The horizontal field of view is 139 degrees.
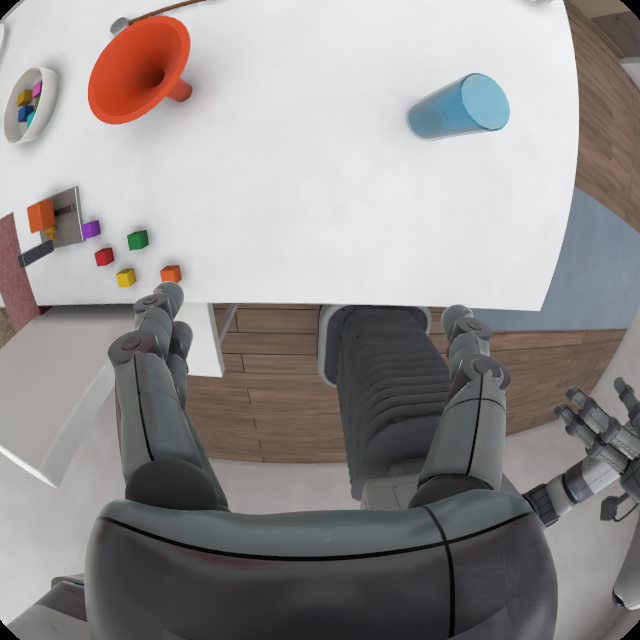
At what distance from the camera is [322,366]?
1131mm

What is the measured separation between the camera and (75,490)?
696mm

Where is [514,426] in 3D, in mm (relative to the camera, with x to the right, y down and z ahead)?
(2046, 1120, 2097)

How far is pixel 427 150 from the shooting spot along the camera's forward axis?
28.9cm

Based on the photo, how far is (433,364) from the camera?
2.317 ft

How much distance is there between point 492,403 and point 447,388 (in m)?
0.646

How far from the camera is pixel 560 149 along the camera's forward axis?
10.24 inches

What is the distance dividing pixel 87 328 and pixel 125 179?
0.273 metres

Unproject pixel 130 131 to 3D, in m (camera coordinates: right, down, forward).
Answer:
(-0.273, -0.271, 0.241)

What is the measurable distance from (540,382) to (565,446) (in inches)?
50.54

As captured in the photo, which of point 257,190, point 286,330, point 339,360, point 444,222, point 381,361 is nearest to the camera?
point 257,190

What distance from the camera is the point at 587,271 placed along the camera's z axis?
2.381 feet

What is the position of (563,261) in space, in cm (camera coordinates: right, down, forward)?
(95.1, -22.9, 70.4)

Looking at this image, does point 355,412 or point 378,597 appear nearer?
point 378,597

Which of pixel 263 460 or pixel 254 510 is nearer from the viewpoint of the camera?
pixel 254 510

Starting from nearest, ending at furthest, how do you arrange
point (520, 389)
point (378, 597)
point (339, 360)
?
1. point (378, 597)
2. point (339, 360)
3. point (520, 389)

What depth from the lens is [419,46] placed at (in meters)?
0.203

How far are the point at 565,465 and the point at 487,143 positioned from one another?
133.02 inches

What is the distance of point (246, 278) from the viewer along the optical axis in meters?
0.377

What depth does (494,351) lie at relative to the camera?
4.926 ft

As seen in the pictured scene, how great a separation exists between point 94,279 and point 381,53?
579 mm

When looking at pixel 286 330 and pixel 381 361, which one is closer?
pixel 381 361

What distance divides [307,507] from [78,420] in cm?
199.3
